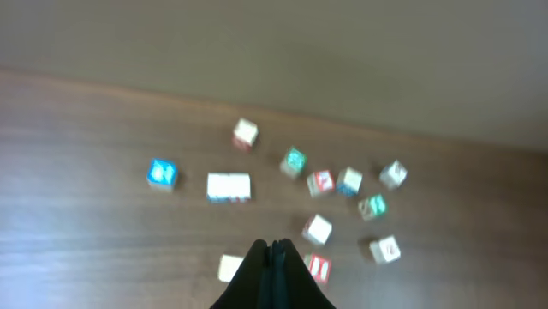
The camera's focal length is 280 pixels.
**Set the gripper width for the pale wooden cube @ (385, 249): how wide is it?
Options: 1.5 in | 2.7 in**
1.5 in

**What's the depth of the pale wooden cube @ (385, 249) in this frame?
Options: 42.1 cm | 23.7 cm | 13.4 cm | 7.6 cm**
42.1 cm

